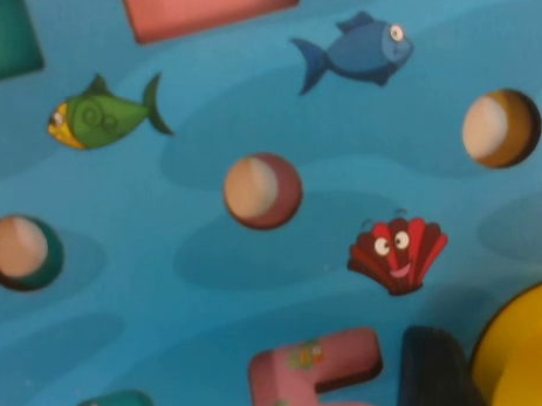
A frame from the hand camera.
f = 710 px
What's the depth to the point at (x=274, y=359)? Give it in centimeters. Answer in a sentence.
Answer:
The range from the camera to the point at (x=274, y=359) is 12.0 cm.
What's the depth to the point at (x=425, y=104)? Give it in centimeters. Answer in a sentence.
Answer:
The range from the camera to the point at (x=425, y=104) is 11.1 cm.
What's the depth to the point at (x=529, y=171)? Give it in centimeters. Answer in a sentence.
Answer:
The range from the camera to the point at (x=529, y=171) is 11.4 cm.
What's the depth to the point at (x=422, y=12)? Give it in centimeters. Answer in a sentence.
Answer:
The range from the camera to the point at (x=422, y=12) is 10.9 cm.
What's the depth to the point at (x=14, y=53)? Give it in centimeters. Answer in a sentence.
Answer:
The range from the camera to the point at (x=14, y=53) is 10.9 cm.
What's the depth to the point at (x=369, y=28)? Give it in centimeters. Answer in a sentence.
Answer:
The range from the camera to the point at (x=369, y=28) is 10.9 cm.
